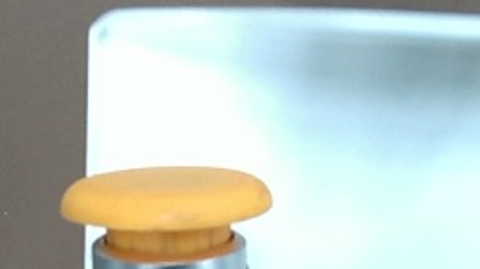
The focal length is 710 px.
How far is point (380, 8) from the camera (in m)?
0.45
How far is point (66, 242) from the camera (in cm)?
48.1
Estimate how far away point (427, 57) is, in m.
0.24
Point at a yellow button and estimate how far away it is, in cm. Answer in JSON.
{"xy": [156, 211], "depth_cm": 12.4}
